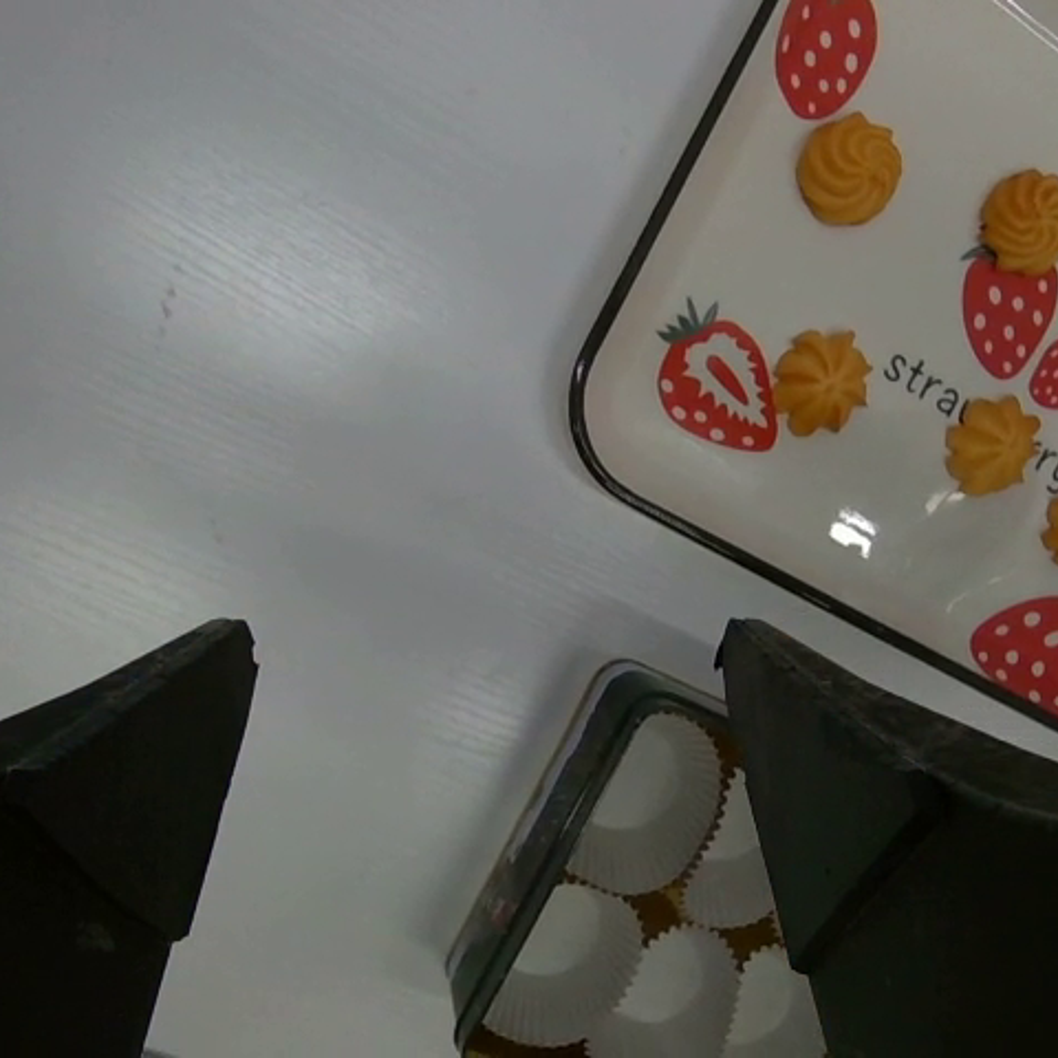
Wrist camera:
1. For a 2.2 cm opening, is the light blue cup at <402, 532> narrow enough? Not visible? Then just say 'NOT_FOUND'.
NOT_FOUND
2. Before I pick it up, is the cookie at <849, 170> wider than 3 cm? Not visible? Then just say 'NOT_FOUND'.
Yes
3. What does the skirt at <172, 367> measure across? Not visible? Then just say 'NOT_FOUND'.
NOT_FOUND
